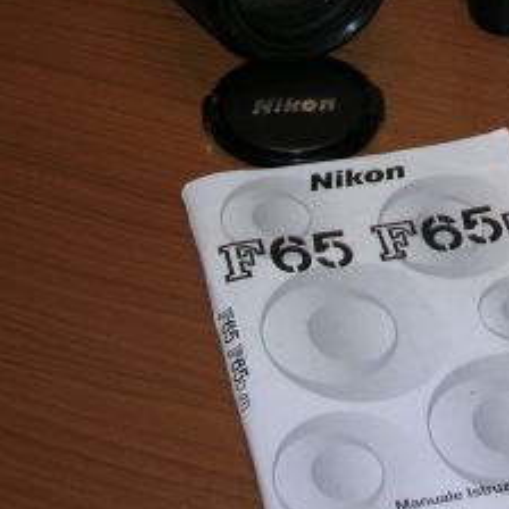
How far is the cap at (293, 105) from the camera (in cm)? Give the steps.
Edge pixels: (202, 117), (384, 104)
True span: about 6.9 cm
Span in the image = sqrt((384 - 202)^2 + (117 - 104)^2) = 182 px
Focal length: about 1510 px
Distance = focal length * true span / span in the image = 1510 * 6.9 / 182 = 57.2 cm
